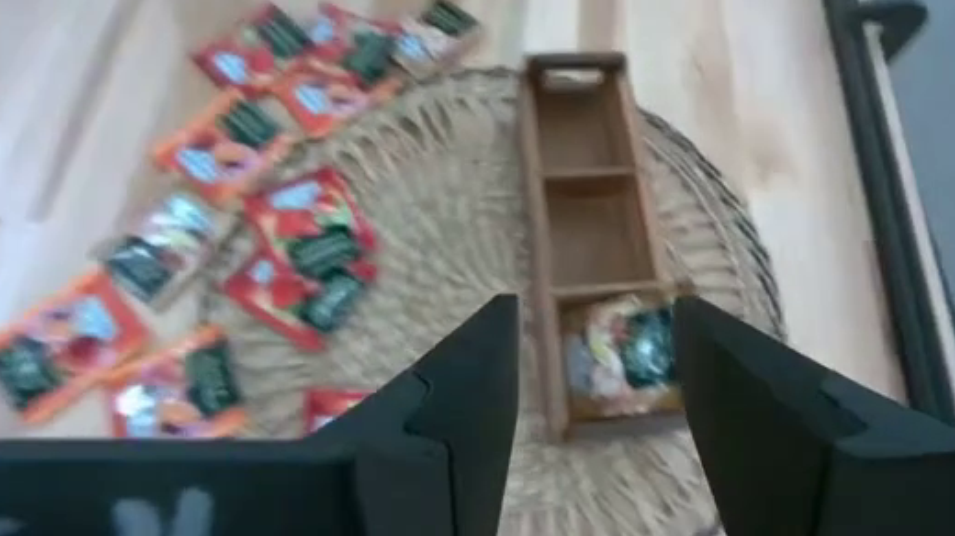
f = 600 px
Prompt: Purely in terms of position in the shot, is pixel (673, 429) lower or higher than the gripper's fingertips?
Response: Lower.

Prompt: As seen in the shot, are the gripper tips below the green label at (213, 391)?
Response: No.

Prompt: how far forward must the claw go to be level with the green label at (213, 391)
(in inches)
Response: 7.5 inches.

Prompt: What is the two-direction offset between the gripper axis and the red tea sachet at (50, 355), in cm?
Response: Left: 30.3 centimetres and down: 14.8 centimetres.

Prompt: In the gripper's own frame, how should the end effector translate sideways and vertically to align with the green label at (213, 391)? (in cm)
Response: Left: 20.1 centimetres and down: 16.4 centimetres.

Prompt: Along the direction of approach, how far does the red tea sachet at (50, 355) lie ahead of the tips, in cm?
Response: 20.3 centimetres.

